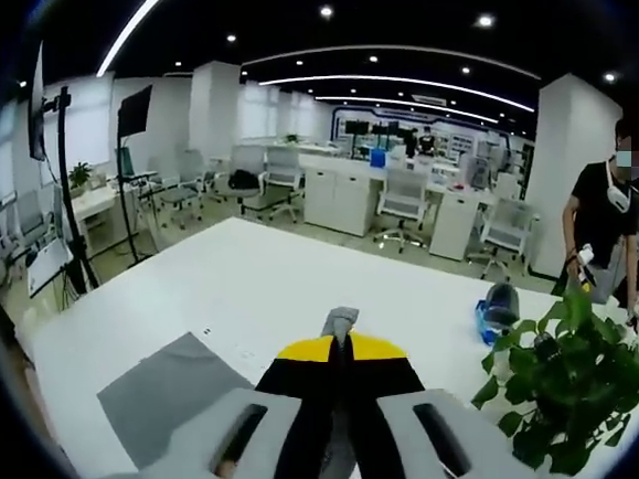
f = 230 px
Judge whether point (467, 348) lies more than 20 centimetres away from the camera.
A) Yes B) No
A
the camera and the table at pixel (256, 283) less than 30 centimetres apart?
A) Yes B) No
B
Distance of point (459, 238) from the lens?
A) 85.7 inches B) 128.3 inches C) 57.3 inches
A
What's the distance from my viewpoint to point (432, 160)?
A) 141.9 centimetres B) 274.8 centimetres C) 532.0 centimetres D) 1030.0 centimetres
B
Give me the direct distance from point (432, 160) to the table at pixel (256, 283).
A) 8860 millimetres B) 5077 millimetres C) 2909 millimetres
C
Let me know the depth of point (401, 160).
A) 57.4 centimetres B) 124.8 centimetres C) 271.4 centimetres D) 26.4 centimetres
C
